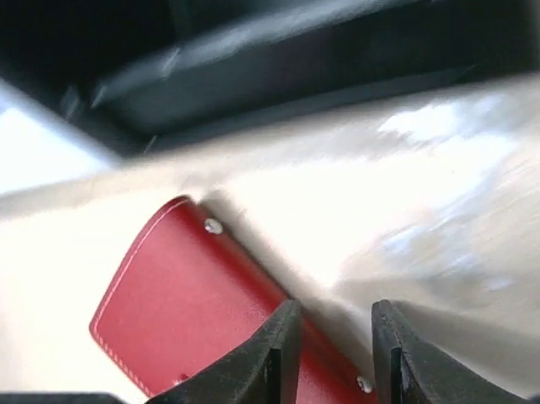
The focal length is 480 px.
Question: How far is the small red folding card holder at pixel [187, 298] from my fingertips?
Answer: Approximately 5.4 centimetres

